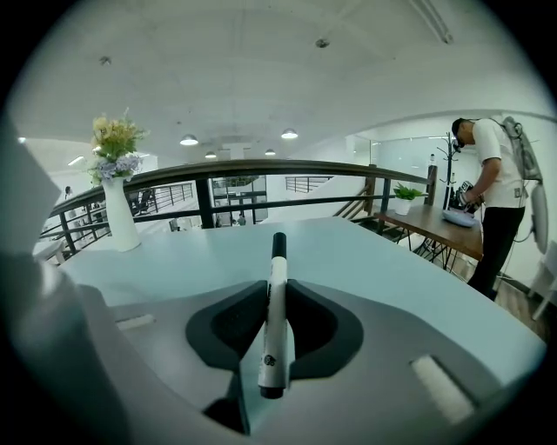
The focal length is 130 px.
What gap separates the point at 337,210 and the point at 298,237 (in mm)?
2514

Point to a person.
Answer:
(496, 192)

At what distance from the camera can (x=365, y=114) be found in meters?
2.21

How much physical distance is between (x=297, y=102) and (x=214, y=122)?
9.319 ft

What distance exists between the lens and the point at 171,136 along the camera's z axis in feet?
10.75

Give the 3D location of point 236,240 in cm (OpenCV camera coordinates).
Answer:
(-13.0, 6.9, 38.8)

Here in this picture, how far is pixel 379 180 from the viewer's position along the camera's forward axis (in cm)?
298.8

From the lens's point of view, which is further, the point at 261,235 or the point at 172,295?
the point at 261,235

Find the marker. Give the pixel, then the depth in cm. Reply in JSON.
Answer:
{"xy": [275, 314], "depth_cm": 9.1}

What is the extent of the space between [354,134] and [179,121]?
16.847 feet

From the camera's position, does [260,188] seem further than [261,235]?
Yes

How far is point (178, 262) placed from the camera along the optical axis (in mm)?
270

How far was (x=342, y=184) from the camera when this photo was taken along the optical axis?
8.485 ft

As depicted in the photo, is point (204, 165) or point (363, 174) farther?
point (363, 174)

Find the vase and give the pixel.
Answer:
(120, 222)

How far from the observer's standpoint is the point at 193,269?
248mm

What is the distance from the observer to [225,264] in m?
0.27

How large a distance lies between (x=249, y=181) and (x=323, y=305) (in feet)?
21.32

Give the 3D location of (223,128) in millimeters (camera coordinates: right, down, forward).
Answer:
(-2027, -3264, 4044)

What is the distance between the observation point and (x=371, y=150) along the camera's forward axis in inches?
147.01
